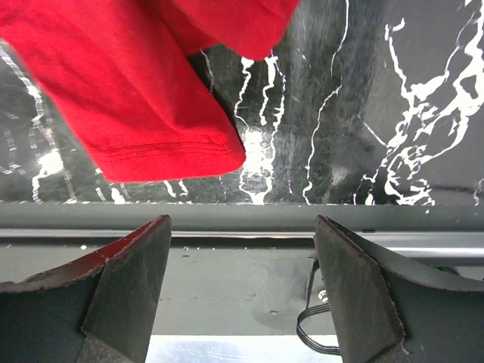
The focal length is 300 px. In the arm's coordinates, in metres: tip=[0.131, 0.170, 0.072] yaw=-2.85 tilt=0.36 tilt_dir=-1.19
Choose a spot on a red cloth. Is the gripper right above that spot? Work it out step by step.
Red cloth: at (108, 58)
Where the gripper would land: (245, 165)
Error right in the image ≈ -0.076 m
Error up in the image ≈ 0.071 m
Image right, in the arm's axes = (cos(yaw), sin(yaw)) = (cos(-2.85), sin(-2.85)) = (-0.958, -0.287)
Image up, in the arm's axes = (-sin(yaw), cos(yaw)) = (0.287, -0.958)
Move = error right × image right + error up × image up = -0.076 × (-0.958, -0.287) + 0.071 × (0.287, -0.958) = (0.093, -0.046) m
Target = tip + move = (0.131, 0.170) + (0.093, -0.046) = (0.224, 0.124) m
Length of the move = √(0.093² + (-0.046)²) = 0.104 m
Lined up (within 0.02 m)? 0.104 ≥ 0.02, so no
